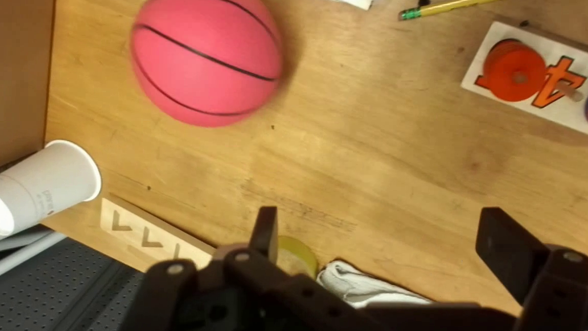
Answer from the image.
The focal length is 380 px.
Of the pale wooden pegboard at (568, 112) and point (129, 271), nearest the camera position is the pale wooden pegboard at (568, 112).
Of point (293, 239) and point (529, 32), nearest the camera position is point (529, 32).
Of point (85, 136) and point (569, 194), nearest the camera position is point (569, 194).
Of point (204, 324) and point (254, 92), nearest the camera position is point (204, 324).
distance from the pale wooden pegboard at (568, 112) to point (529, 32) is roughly 7.3 cm
